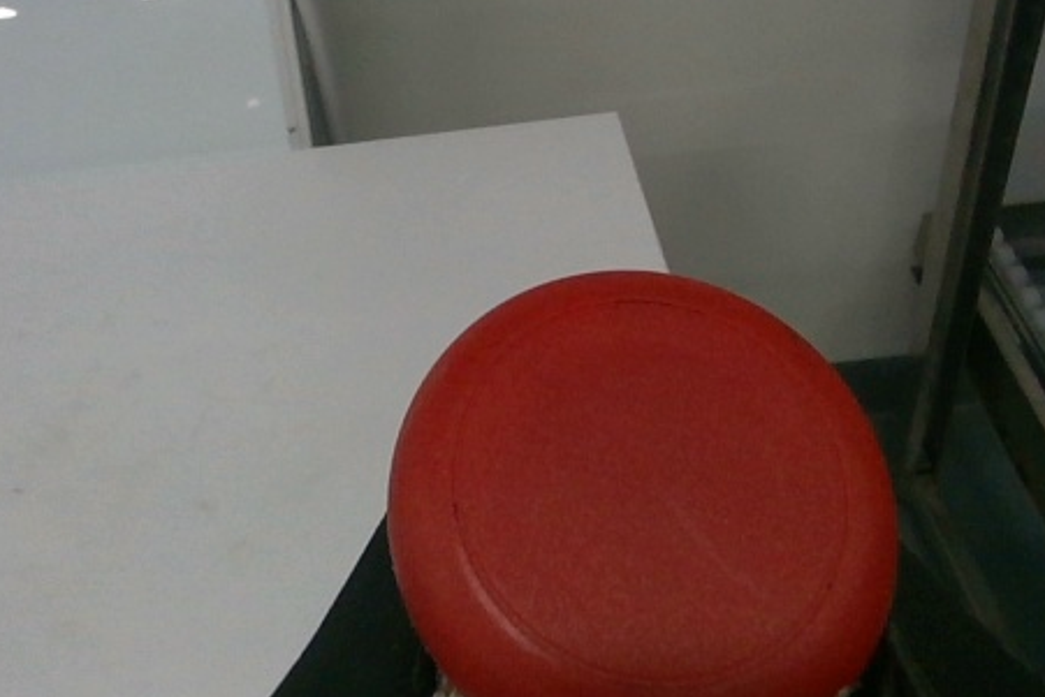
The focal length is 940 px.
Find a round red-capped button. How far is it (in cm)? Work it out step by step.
Location: (645, 519)
Opposite edges: (385, 523), (897, 523)
Span in the image = 897 - 385 = 512 px
Physical span: about 3.6 cm
Depth = focal length * physical span / span in the image = 940 * 3.6 / 512 = 6.6 cm
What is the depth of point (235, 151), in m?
0.74
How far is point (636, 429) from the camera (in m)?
0.07
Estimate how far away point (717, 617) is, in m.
0.06
